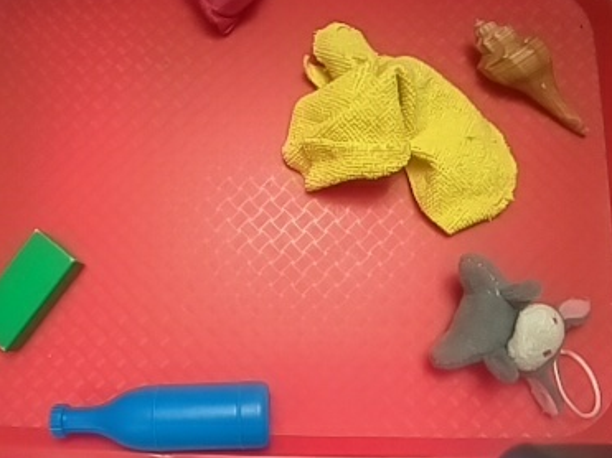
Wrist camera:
Input: At which pixel can you see a grey stuffed animal, and how far away, in cm? Answer "not visible" if you can't see it.
Output: (507, 323), 27.1 cm
Input: Give a pixel on a blue toy bottle, and its distance along the optical axis in cm. Answer "not visible" if you can't see it.
Output: (167, 417), 25.5 cm
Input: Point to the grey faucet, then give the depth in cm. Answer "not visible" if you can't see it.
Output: not visible
Input: Locate the seashell and estimate the distance from the camera (cm). Answer "not visible" if you can't see it.
Output: (528, 70), 31.3 cm
Input: How far off is the spot at (177, 10) from whoever took this picture?
Output: about 33.6 cm
